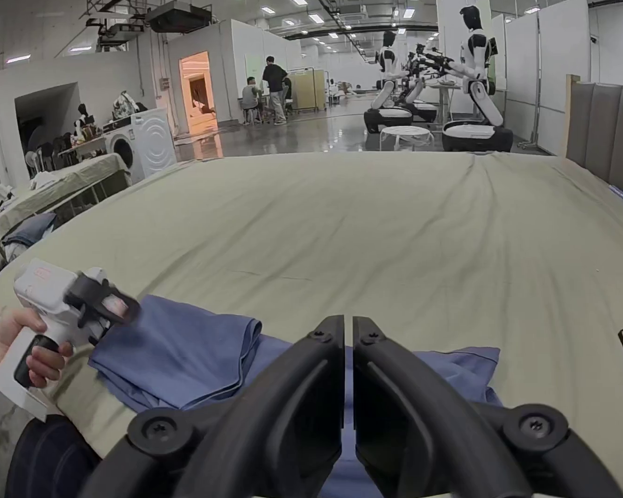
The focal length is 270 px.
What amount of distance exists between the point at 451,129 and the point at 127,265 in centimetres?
266.1

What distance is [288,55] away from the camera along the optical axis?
6416 mm

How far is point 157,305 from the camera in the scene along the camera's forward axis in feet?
1.184

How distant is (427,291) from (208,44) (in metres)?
8.361

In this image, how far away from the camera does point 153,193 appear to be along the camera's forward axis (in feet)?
2.922

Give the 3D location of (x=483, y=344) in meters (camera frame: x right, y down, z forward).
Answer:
(0.192, 0.118, 0.254)

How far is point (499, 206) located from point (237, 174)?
864 millimetres

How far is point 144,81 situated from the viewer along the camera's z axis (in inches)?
223.41

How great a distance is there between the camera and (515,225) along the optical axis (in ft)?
1.407

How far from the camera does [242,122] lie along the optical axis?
675.6cm

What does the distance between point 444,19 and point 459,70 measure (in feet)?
13.448

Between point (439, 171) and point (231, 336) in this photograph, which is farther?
point (439, 171)

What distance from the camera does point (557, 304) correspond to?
0.841 ft

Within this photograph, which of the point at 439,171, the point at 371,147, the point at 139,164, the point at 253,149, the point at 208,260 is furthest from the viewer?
the point at 253,149

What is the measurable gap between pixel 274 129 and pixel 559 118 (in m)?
5.173

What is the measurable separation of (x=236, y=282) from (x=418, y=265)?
11.28 inches

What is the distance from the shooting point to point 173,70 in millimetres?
6143

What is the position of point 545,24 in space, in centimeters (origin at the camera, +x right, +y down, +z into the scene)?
(254.8, -240.2, 134.9)

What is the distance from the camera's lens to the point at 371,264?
0.411 metres

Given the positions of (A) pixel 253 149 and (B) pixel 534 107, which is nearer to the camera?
(B) pixel 534 107

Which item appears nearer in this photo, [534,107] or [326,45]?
[534,107]

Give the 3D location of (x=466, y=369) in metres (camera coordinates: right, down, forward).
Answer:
(0.143, 0.122, 0.213)

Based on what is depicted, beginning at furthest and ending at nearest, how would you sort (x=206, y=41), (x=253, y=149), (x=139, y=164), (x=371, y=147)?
(x=206, y=41) > (x=253, y=149) > (x=371, y=147) > (x=139, y=164)
